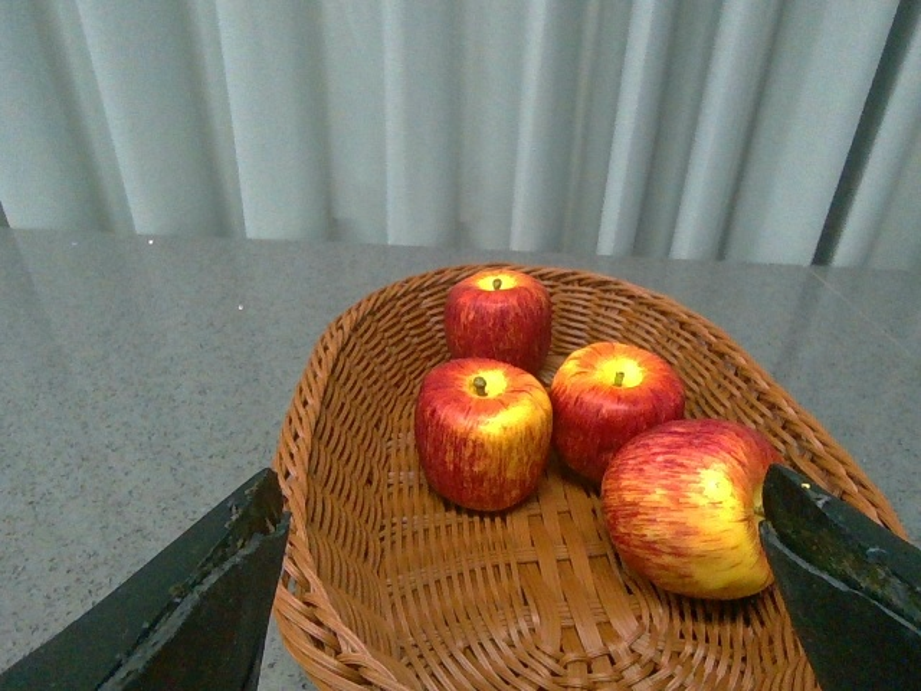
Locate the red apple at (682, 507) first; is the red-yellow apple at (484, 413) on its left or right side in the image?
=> Left.
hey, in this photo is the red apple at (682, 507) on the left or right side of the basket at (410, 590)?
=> Right.
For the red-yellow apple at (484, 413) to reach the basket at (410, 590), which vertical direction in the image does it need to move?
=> Down.
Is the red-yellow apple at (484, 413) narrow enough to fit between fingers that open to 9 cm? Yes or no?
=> Yes.
